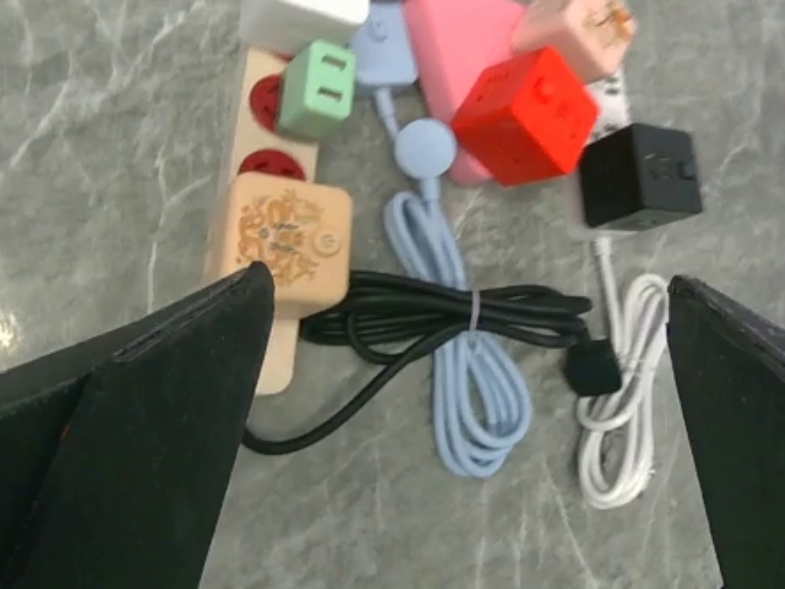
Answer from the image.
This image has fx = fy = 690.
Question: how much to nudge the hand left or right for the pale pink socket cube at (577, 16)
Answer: Right by 5.4 cm

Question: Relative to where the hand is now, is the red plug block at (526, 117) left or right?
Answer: Right

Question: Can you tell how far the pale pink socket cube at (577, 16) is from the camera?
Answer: 43.7 cm

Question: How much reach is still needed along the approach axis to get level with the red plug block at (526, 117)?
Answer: 20.9 cm

